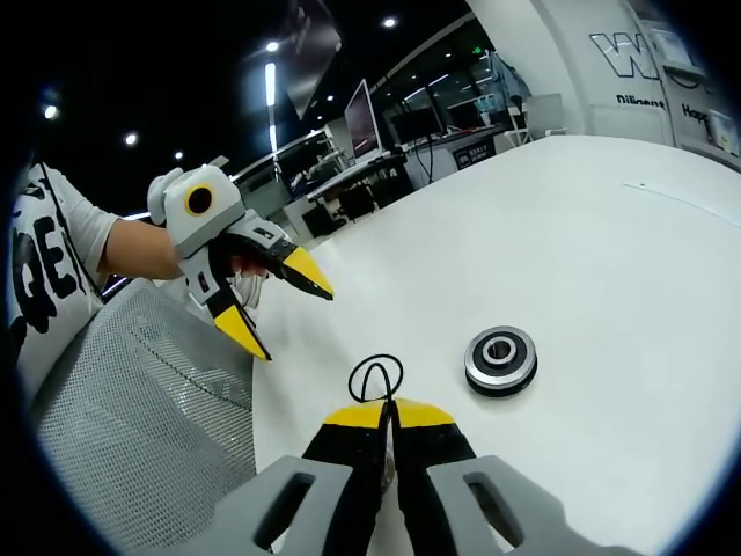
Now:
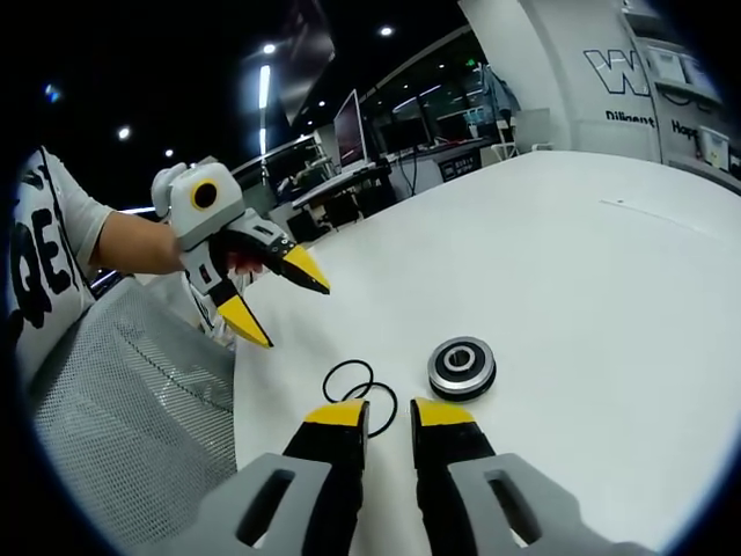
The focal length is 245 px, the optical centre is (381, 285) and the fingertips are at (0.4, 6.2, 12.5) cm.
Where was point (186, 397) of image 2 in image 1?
[205, 397]
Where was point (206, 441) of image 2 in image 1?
[226, 442]
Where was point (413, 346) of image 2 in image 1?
[445, 338]
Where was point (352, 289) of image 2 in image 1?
[370, 283]
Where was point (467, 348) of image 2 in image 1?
[507, 338]
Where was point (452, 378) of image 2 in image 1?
[491, 371]
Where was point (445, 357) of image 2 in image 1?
[483, 349]
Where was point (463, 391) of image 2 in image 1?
[503, 386]
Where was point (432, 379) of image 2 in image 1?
[469, 373]
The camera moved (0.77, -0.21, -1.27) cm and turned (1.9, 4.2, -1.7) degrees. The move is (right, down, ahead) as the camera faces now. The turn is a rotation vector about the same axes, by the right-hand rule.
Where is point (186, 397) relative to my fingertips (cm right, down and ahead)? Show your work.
Same point in image 1: (205, 397)
Lens distortion: too large to triangulate
Depth by eye ≈ 16.7 cm
Right of the camera ≈ -19.4 cm
Down from the camera ≈ 11.2 cm
From the fingertips = (right, down, depth) - fingertips = (-19.4, 11.2, 16.7) - (0.4, 6.2, 12.5) = (-19.8, 5.0, 4.2) cm
Would the fingertips close on that exact spot? no
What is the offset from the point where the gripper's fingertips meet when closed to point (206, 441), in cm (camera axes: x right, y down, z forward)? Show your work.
Same point in image 1: (226, 442)
Lens distortion: too large to triangulate
Depth by eye ≈ 14.7 cm
Right of the camera ≈ -16.1 cm
Down from the camera ≈ 14.5 cm
From the fingertips = (right, down, depth) - fingertips = (-16.1, 14.5, 14.7) - (0.4, 6.2, 12.5) = (-16.5, 8.3, 2.2) cm
Would the fingertips close on that exact spot? no
